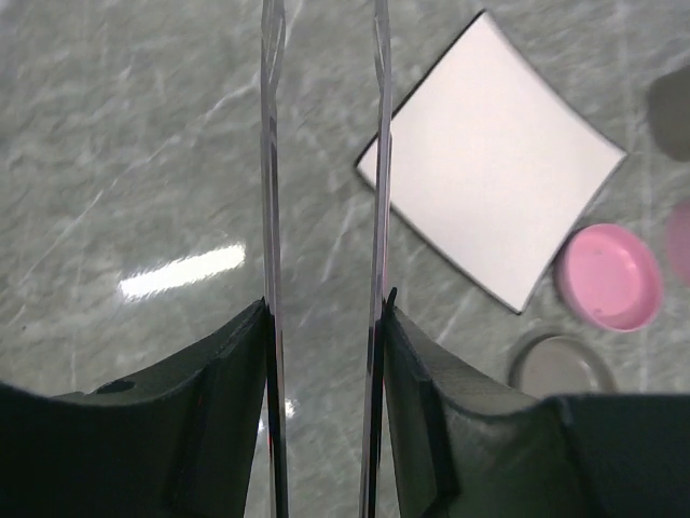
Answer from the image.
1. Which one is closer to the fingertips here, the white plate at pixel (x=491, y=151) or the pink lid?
white plate
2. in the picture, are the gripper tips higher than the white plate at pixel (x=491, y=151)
no
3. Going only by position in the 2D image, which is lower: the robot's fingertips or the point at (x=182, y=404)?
the point at (x=182, y=404)
